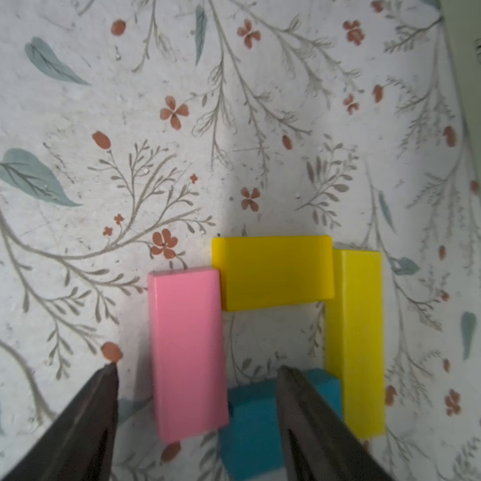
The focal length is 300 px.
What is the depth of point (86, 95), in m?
0.127
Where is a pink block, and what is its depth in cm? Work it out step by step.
Pixel: (186, 335)
Opposite edges: (152, 357), (223, 352)
Apparent span = √((223 - 152)² + (357 - 352)²) = 71 px
Real span ≈ 3.0 cm
Depth = focal length × real span / apparent span = 300 × 3.0 / 71 = 12.7 cm
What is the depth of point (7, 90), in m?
0.116
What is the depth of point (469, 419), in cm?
20.1
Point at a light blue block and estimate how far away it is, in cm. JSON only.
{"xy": [251, 445], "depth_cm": 12.8}
